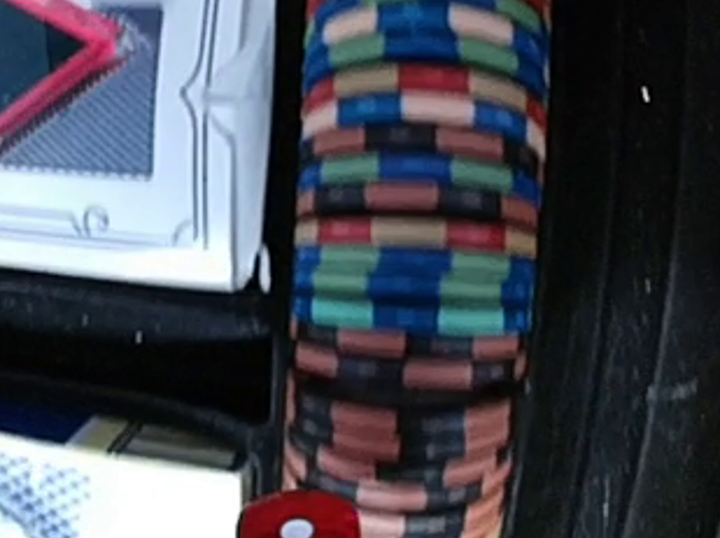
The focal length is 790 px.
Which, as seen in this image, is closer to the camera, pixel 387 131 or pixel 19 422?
pixel 387 131

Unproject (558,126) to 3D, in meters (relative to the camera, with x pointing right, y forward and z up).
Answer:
(0.037, 0.143, 0.026)

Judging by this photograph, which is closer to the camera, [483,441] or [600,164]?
[483,441]

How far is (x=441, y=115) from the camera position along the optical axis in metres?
0.108

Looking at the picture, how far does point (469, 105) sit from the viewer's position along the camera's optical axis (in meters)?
0.108

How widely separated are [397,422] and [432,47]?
0.177 ft

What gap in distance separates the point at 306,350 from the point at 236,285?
1.8 cm

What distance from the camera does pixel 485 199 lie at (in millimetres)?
111

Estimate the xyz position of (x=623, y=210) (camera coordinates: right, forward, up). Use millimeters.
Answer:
(50, 146, 10)

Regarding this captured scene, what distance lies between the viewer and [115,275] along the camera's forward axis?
132 mm

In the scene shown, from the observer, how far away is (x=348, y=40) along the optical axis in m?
0.111

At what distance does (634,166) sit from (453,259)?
0.176 feet

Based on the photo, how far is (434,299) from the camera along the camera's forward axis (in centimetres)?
11.2

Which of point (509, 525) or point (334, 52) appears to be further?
point (509, 525)

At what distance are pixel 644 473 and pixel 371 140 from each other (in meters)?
0.095

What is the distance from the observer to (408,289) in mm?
112

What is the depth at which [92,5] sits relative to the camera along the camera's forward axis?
118 mm

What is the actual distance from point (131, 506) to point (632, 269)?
0.105 meters

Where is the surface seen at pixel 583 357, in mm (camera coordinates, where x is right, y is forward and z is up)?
(44, 151, -18)

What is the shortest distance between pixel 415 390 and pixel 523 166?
3.6cm

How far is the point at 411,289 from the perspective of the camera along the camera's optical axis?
11.2 cm
